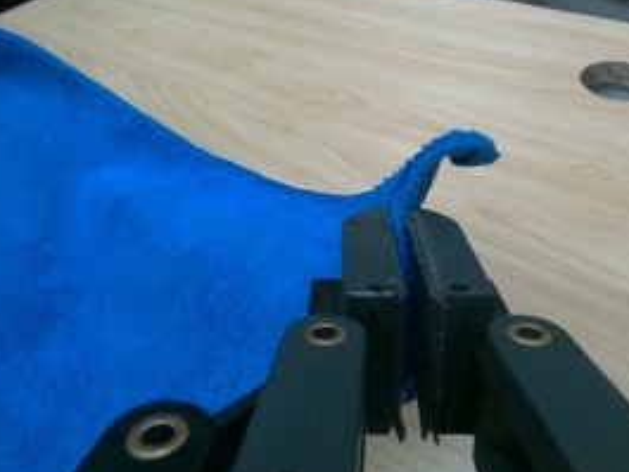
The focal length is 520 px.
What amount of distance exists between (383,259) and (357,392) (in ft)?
0.098

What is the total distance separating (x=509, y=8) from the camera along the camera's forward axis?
0.408 m

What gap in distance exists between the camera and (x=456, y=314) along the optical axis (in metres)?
0.073

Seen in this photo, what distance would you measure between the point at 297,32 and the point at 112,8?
0.206 meters

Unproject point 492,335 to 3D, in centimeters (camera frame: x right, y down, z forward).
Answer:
(2.3, 1.3, 6.7)

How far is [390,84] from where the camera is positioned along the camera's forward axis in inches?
13.85

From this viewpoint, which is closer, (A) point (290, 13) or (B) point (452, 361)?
(B) point (452, 361)

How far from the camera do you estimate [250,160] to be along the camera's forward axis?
0.314 m

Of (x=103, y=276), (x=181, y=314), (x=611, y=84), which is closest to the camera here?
(x=181, y=314)

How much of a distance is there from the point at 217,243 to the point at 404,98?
0.216 m

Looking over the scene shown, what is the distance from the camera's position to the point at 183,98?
1.229 ft

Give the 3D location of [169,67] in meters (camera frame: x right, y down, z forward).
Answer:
(-0.113, -0.133, 0.409)

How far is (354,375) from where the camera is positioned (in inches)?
2.42

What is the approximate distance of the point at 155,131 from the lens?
9.25 inches

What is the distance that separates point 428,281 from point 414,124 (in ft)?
0.835

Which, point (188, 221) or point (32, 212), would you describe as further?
point (32, 212)

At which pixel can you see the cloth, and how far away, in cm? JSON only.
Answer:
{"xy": [119, 278], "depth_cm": 17.5}

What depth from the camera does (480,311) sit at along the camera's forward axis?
0.241ft
